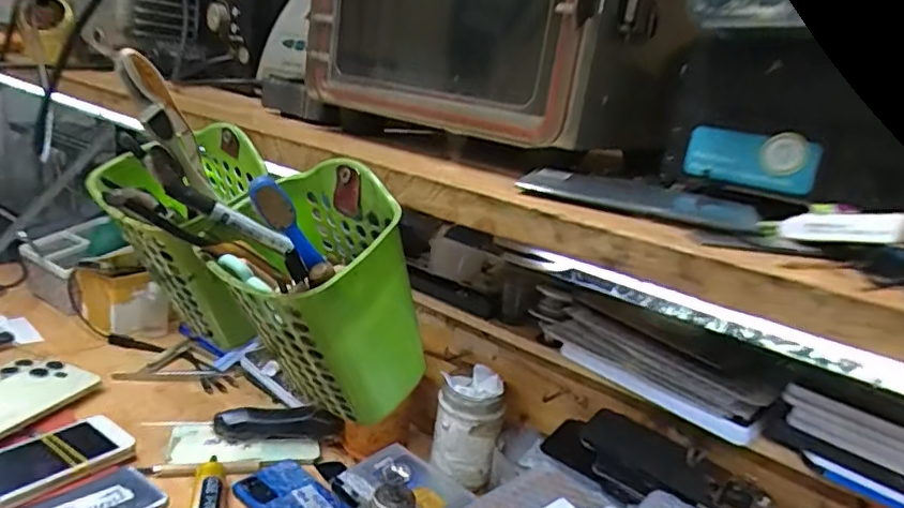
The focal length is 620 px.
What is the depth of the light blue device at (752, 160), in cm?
31.1
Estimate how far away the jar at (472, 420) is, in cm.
70.2
